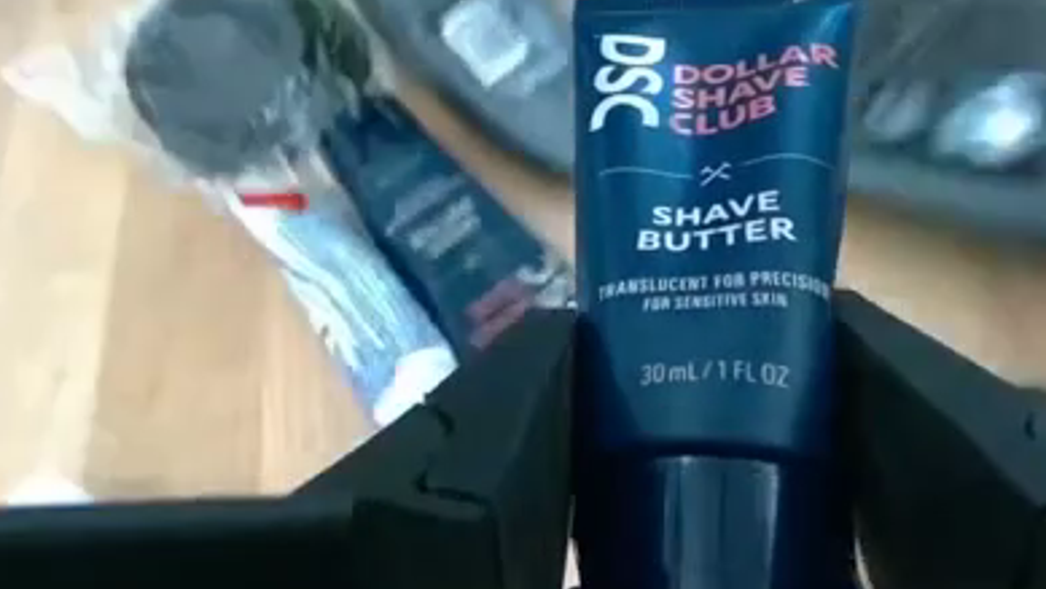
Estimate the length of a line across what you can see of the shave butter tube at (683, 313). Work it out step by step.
Real size ≈ 2.5 cm
Edge pixels: (584, 313), (829, 313)
Apparent size = 829 - 584 = 245 px
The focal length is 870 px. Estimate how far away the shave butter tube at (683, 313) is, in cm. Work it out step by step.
Depth = focal length * real size / apparent size = 870 * 2.5 / 245 = 8.9 cm
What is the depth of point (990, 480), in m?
0.07
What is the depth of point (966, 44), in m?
0.26
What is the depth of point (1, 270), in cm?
26.8
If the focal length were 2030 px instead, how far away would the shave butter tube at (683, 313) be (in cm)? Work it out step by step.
Depth = focal length * real size / apparent size = 2030 * 2.5 / 245 = 20.7 cm
